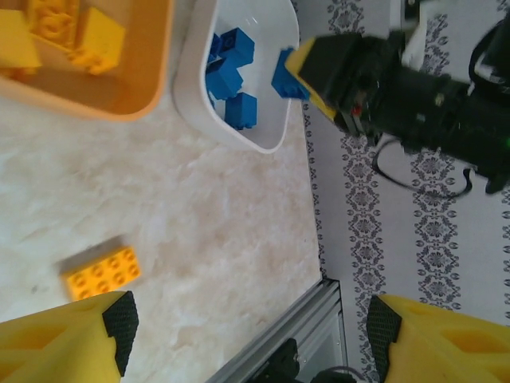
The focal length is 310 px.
Q1. what's the forward distance to the orange tub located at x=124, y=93 from the fingertips along the approach axis
Give it in centimeters. Tell me briefly.
A1. 24.5 cm in the pointing direction.

Q2. Quick check: fingertips to the orange-yellow brick located at x=105, y=274, along the approach axis, how far? Give it in centimeters. Tell me briefly.
A2. 15.2 cm ahead.

Q3. How much do I need to move up or down, in my own frame, to center the gripper on the orange tub? Give it in centimeters. Answer in a sentence.
A3. Jog 2.7 cm up.

Q4. How far left/right must the TCP travel to sit in line with the orange tub? Give it in centimeters. Answer in a sentence.
A4. My estimate is 12.4 cm left.

Q5. Looking at the image, how far left or right of the fingertips is the orange-yellow brick located at x=105, y=274? Give it in centimeters. Tell me briefly.
A5. 13.3 cm left.

